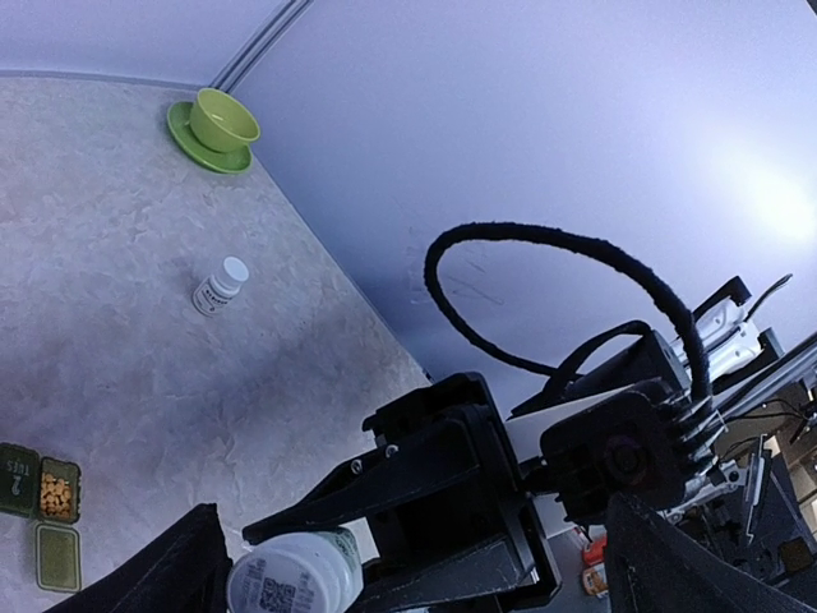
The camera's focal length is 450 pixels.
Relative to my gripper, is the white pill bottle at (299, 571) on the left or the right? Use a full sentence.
Aligning the TCP with the white pill bottle at (299, 571) requires a shift to the left.
